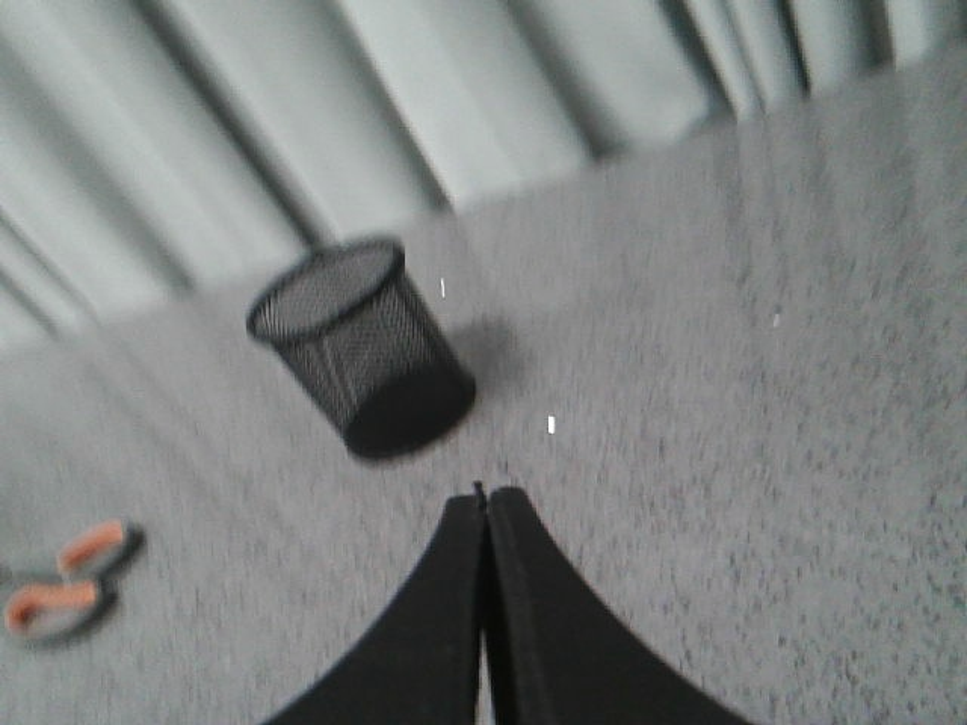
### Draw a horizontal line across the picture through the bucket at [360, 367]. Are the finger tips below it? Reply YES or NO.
YES.

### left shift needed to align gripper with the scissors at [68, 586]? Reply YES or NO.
YES.

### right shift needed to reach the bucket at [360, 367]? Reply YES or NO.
NO.

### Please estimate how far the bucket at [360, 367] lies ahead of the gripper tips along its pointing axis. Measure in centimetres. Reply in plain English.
Moving straight along its axis, the tool tip reaches the level of the bucket at [360, 367] after 24.0 cm.

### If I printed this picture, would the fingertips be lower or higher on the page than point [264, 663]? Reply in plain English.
The fingertips are higher in the picture.

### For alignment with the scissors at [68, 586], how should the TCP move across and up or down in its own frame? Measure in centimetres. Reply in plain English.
The in-plane displacement from the gripper axis to the scissors at [68, 586] amounts to 23.6 cm left and 20.6 cm down.

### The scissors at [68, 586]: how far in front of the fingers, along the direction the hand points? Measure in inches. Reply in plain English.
Only counting the approach direction, the scissors at [68, 586] is forward of the fingertip plane by 10.0 in.

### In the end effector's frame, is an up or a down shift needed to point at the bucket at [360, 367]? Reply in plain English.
In the end effector's frame, the vertical direction toward the bucket at [360, 367] is down.

